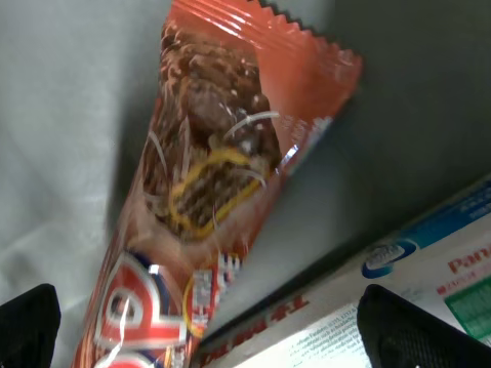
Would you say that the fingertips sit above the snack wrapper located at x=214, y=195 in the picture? no
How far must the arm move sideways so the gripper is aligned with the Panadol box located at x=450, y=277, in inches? right: 2.6 in
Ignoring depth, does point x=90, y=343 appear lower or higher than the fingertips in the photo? lower
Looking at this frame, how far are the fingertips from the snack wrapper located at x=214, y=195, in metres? 0.032 m
